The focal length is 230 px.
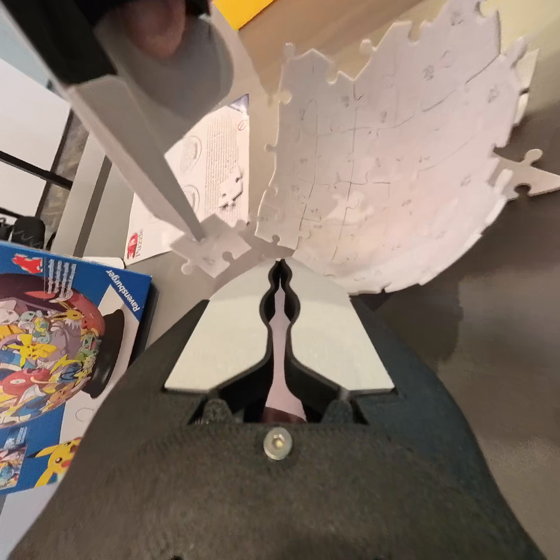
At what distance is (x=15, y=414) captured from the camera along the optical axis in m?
0.18

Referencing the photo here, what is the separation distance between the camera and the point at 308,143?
5.07 inches

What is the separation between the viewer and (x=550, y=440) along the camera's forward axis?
0.09 meters

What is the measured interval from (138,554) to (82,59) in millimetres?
107

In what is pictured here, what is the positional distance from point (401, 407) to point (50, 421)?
27.6cm

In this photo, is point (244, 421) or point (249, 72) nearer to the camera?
point (244, 421)

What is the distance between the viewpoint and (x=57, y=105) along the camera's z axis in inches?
133.31

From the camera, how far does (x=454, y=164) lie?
0.327 feet

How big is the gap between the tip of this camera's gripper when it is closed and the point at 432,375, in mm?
95

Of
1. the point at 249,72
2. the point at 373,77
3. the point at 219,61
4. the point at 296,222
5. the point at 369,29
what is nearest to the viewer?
the point at 219,61

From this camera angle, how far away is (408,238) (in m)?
0.11

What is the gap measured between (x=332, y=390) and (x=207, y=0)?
125 mm

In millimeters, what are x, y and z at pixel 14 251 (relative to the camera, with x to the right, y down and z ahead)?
(-203, -22, 179)

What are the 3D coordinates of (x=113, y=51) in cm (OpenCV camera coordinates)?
(-5.0, -6.9, 7.1)

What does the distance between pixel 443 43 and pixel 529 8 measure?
0.09 m

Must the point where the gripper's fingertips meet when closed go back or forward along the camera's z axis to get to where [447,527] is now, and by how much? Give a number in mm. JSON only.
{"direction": "back", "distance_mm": 104}

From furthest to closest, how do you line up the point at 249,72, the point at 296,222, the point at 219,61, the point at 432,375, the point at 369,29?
the point at 249,72
the point at 369,29
the point at 296,222
the point at 219,61
the point at 432,375

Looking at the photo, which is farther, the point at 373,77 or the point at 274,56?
the point at 274,56

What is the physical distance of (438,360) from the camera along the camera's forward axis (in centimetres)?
11.6

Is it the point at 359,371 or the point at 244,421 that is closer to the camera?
the point at 359,371

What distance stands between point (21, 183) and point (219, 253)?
4758 mm

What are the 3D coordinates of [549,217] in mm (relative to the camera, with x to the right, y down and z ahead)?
(121, -28, 105)

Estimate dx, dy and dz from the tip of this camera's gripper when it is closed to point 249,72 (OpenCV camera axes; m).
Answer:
(-0.032, -0.209, 0.105)

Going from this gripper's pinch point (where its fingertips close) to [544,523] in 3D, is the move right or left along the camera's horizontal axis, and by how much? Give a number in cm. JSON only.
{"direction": "right", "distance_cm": 9.9}

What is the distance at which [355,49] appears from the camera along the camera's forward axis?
0.18m

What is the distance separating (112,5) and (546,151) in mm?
177

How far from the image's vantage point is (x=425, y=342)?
0.12 metres
